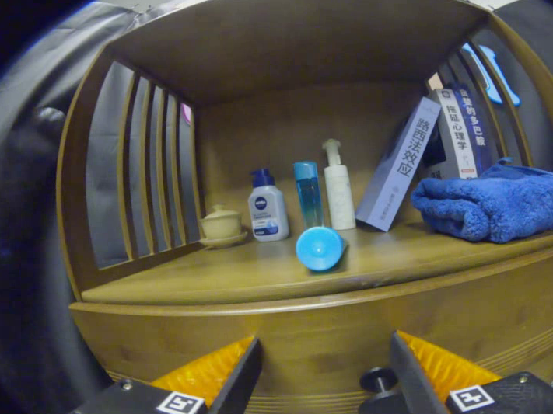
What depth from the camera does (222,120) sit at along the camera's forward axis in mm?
553

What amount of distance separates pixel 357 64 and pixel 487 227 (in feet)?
1.484

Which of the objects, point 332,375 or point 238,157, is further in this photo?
point 238,157

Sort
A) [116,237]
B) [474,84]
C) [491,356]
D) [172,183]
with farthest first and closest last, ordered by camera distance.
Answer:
[116,237]
[172,183]
[474,84]
[491,356]

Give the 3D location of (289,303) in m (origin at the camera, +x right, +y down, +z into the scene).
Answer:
(0.006, 0.064, 0.138)

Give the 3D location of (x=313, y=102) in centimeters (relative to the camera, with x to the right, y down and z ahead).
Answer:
(7.0, -27.1, 52.1)

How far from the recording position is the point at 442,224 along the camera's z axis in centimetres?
22.2

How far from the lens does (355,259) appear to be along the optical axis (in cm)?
18.9

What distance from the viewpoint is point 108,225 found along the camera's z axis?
0.536 m

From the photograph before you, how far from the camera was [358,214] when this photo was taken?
433 mm

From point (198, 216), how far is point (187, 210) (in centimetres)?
3.5

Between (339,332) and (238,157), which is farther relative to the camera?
(238,157)

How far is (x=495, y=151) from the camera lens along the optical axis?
27.6 centimetres

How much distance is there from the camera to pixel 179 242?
0.425 meters

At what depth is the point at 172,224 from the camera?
1.347ft

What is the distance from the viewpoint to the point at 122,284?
0.221 metres

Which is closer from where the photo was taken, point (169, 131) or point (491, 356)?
point (491, 356)

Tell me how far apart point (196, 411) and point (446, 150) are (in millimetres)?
441

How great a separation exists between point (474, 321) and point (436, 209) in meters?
0.145

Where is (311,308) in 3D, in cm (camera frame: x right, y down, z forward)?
(1.8, 6.3, 12.8)

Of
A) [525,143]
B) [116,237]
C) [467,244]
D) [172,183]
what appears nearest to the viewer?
[467,244]

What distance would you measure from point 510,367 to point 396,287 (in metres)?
0.147

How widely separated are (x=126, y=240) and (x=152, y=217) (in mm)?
71
